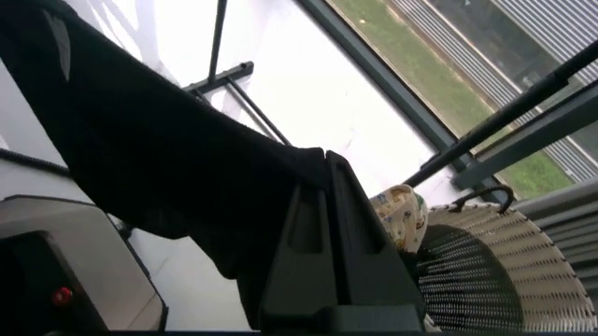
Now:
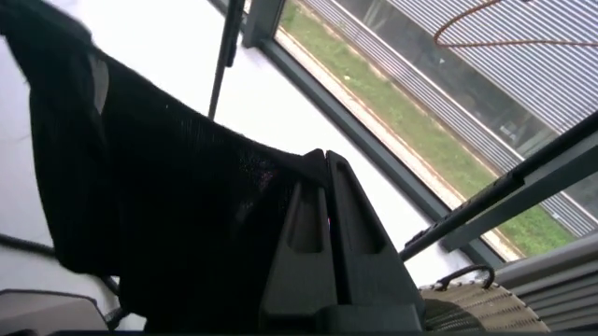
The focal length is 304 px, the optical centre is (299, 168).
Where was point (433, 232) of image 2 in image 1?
[453, 150]
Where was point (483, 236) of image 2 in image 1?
[497, 176]
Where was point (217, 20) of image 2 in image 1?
out of view
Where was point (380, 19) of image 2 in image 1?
out of view
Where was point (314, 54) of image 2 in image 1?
out of view
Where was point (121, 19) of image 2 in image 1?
out of view
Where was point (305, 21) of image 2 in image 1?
out of view
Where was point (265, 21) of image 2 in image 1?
out of view
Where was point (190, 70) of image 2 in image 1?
out of view
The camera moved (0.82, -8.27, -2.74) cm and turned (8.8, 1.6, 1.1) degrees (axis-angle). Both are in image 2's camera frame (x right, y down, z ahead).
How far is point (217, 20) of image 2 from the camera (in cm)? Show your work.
Match in image 1: out of view, so can't triangulate
Estimated depth ≈ 173.0 cm
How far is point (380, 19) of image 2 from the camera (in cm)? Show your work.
Match in image 1: out of view, so can't triangulate
Estimated depth ≈ 128.8 cm
